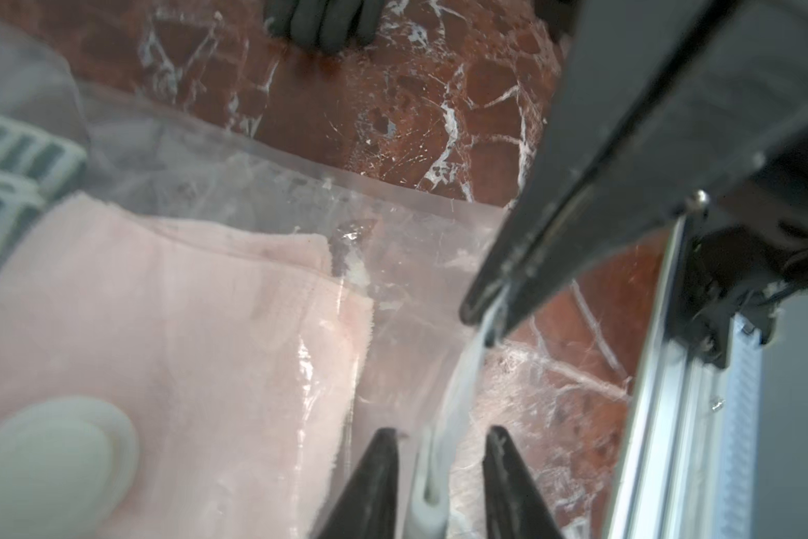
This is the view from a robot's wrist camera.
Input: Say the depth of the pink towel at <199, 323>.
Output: around 18.4 centimeters
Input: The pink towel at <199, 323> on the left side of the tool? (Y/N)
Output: Y
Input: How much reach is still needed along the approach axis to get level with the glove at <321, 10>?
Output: around 30.7 centimeters
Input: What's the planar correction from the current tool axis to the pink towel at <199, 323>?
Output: 12.8 centimeters to the left, 2.9 centimeters down
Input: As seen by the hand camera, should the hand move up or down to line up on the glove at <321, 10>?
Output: up
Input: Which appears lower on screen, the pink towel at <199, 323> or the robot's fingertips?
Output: the robot's fingertips
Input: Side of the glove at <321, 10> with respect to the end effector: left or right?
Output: left
